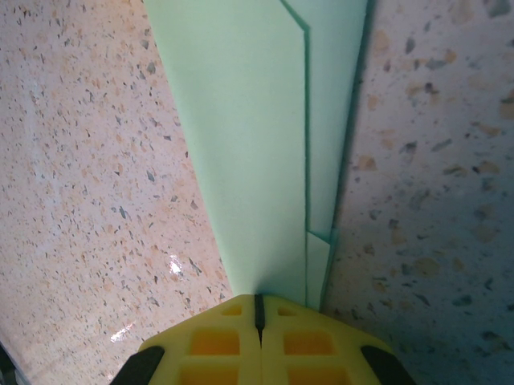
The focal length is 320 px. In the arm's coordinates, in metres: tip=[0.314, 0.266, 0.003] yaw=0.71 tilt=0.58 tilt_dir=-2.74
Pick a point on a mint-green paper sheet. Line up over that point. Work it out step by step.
Mint-green paper sheet: at (261, 70)
Spot straight below the gripper: (265, 310)
Offset right in the picture: about 0.002 m
Offset up in the picture: about 0.067 m
Picture right, in the arm's axes = (cos(yaw), sin(yaw)) = (cos(0.71), sin(0.71)) = (0.758, 0.652)
Picture up, in the arm's axes = (-sin(yaw), cos(yaw)) = (-0.652, 0.758)
Move = offset right * picture right + offset up * picture up = 0.002 * (0.758, 0.652) + 0.067 * (-0.652, 0.758) = (-0.042, 0.052) m
Goal = tip + move = (0.314, 0.266) + (-0.042, 0.052) = (0.272, 0.318) m
Length of the move = sqrt((-0.042)^2 + 0.052^2) = 0.067 m
Lined up before the move (within 0.02 m)? 0.067 >= 0.02, so no
